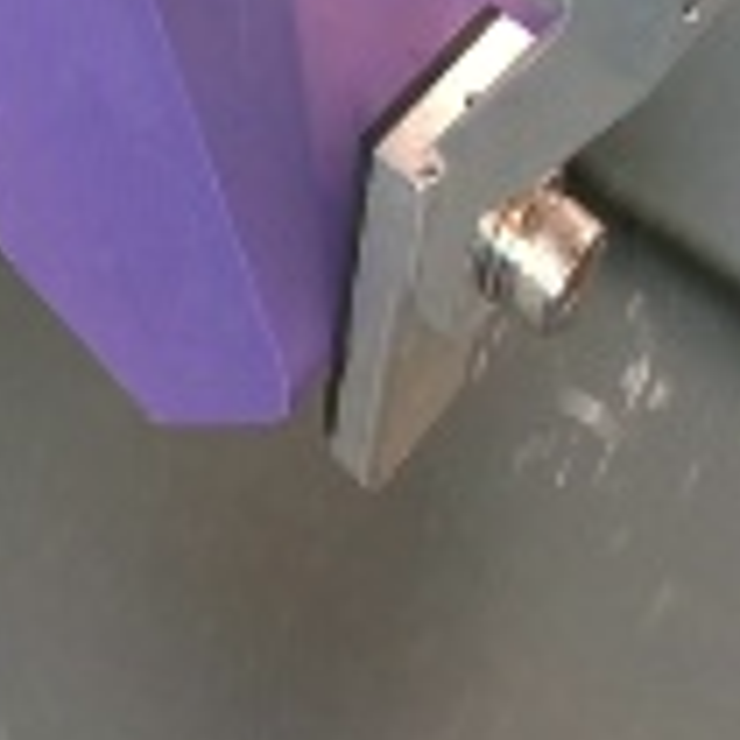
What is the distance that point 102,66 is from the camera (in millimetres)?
117

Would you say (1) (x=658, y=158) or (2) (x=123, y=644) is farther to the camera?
(1) (x=658, y=158)

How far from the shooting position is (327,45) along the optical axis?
122mm

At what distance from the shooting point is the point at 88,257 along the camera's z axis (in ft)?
0.434

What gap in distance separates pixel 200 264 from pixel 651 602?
14.3 cm

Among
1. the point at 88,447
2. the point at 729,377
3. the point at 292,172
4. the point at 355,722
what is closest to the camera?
the point at 292,172

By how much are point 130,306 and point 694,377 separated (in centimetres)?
17.0

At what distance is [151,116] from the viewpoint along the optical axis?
116 mm

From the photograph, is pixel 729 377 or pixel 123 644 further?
pixel 729 377

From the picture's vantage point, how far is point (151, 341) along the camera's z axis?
0.133 metres

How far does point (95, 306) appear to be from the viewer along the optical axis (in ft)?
0.447

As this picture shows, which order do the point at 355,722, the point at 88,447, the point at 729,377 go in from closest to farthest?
the point at 355,722 → the point at 88,447 → the point at 729,377

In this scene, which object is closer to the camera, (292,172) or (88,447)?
(292,172)

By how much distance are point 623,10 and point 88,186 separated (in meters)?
0.062

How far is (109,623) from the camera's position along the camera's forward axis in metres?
0.216

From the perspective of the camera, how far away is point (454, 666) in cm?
22.2

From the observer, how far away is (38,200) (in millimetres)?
133

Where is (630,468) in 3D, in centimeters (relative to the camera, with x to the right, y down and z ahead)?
(5.5, 1.6, 25.2)

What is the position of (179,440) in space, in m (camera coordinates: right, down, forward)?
(-0.042, 0.012, 0.240)

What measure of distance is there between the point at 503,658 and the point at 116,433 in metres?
0.089

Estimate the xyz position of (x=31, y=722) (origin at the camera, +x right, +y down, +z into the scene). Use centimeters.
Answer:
(-6.5, 5.1, 20.2)

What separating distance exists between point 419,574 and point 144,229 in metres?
0.121

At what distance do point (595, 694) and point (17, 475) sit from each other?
0.404 ft
